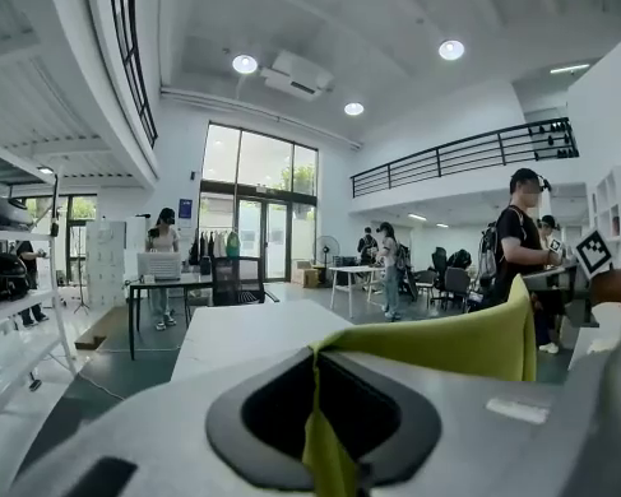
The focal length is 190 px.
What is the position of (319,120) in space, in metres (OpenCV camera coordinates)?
(0.279, -4.058, 5.494)

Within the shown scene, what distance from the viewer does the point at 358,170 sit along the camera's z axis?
6277 millimetres

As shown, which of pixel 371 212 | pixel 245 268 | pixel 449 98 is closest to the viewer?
pixel 245 268

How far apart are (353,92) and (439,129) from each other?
259.6 cm

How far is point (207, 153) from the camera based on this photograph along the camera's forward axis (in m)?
4.32

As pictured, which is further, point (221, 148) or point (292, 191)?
point (292, 191)

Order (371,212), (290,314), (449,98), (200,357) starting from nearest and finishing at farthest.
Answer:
(200,357) → (290,314) → (449,98) → (371,212)

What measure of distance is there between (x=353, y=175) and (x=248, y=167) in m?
3.52

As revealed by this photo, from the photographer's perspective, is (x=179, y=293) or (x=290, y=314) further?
(x=179, y=293)

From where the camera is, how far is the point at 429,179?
420.0 cm

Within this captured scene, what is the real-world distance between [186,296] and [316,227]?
14.928ft

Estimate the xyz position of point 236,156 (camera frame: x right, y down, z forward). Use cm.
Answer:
(-196.9, -248.4, 472.5)

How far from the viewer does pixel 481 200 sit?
3678 mm

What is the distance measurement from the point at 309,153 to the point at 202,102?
344.3cm

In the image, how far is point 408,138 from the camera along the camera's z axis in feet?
15.42

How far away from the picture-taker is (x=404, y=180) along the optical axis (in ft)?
15.99

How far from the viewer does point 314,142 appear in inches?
228.87

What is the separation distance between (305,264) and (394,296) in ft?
9.88

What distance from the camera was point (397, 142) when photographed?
5.01 metres

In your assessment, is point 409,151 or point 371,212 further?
point 371,212

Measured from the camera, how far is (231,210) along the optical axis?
4.72m

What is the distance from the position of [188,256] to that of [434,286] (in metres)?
5.24

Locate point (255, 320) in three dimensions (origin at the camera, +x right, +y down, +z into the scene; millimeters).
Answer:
(-261, 343, 867)
